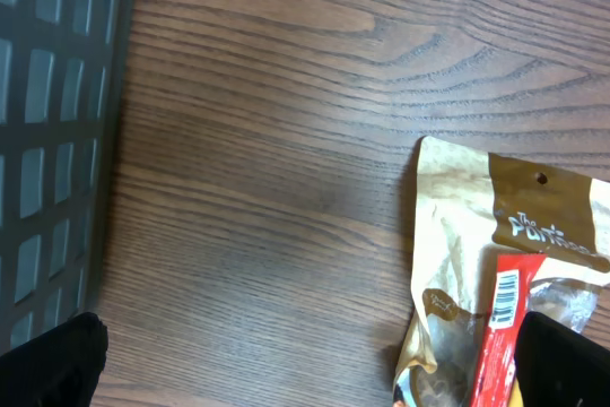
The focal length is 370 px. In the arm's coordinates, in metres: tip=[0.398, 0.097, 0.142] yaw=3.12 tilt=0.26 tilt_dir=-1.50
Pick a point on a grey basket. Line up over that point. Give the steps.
Grey basket: pixel (34, 51)
Where the gripper would land: (308, 211)
Error right in the image ≈ -0.105 m
Error up in the image ≈ 0.082 m
Image right, in the arm's axes = (cos(yaw), sin(yaw)) = (cos(3.12), sin(3.12)) = (-1.000, 0.022)
Image up, in the arm's axes = (-sin(yaw), cos(yaw)) = (-0.022, -1.000)
Move = error right × image right + error up × image up = -0.105 × (-1.000, 0.022) + 0.082 × (-0.022, -1.000) = (0.103, -0.084) m
Target = tip + move = (0.398, 0.097) + (0.103, -0.084) = (0.501, 0.013) m
Length of the move = √(0.103² + (-0.084)²) = 0.133 m
Lined up before moving (within 0.02 m)? 0.133 ≥ 0.02, so no
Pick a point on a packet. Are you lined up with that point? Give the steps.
Packet: pixel (503, 205)
Where the gripper would land: (308, 211)
Error right in the image ≈ 0.113 m
Error up in the image ≈ 0.010 m
Image right, in the arm's axes = (cos(yaw), sin(yaw)) = (cos(3.12), sin(3.12)) = (-1.000, 0.022)
Image up, in the arm's axes = (-sin(yaw), cos(yaw)) = (-0.022, -1.000)
Move = error right × image right + error up × image up = 0.113 × (-1.000, 0.022) + 0.010 × (-0.022, -1.000) = (-0.113, -0.008) m
Target = tip + move = (0.398, 0.097) + (-0.113, -0.008) = (0.285, 0.089) m
Length of the move = √((-0.113)² + (-0.008)²) = 0.113 m
Lined up (within 0.02 m)? 0.113 ≥ 0.02, so no
